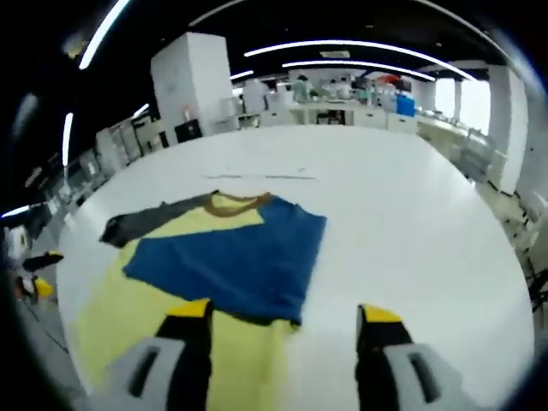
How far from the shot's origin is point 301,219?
24.7 centimetres

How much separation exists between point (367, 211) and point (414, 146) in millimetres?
439

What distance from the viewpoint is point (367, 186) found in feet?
0.96

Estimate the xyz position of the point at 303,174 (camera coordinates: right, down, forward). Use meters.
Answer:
(0.045, -0.094, 0.358)

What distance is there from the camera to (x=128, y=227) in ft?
1.02

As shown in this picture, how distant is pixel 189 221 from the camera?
28.8 cm

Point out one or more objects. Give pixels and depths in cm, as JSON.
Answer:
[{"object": "blue sleeve", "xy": [240, 261], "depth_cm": 20.6}]

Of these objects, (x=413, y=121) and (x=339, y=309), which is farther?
(x=413, y=121)

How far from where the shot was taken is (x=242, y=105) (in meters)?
2.19

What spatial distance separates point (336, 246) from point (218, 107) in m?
3.17

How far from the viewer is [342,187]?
0.986 feet

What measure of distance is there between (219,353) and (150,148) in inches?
226.32

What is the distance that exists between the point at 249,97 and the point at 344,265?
248.9cm

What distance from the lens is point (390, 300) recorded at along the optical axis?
0.14 m

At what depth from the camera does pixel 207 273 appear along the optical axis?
0.646ft

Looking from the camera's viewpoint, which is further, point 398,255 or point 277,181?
point 277,181

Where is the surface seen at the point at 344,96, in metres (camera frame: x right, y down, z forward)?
(1.711, -3.371, 3.836)

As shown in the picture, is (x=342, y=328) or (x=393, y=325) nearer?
(x=393, y=325)
